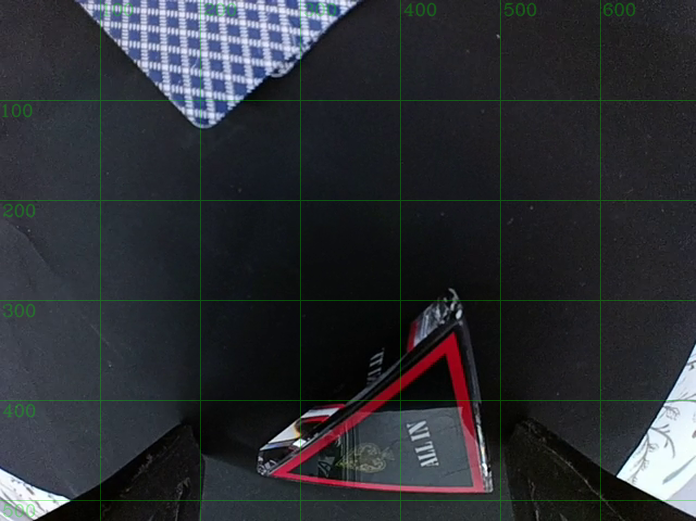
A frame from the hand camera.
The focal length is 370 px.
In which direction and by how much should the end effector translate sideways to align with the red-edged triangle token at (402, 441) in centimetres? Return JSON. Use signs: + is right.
{"right_cm": 1.1}
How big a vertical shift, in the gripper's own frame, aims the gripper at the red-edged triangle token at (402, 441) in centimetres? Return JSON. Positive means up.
{"up_cm": 1.3}
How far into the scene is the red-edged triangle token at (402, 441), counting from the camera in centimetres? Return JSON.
{"result_cm": 8.1}
